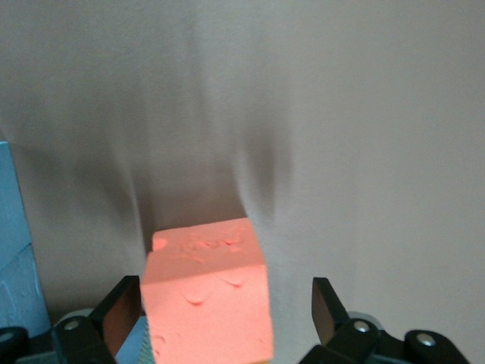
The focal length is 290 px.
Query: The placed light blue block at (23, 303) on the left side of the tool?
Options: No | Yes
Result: Yes
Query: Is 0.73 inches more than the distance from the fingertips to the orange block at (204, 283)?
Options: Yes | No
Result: No
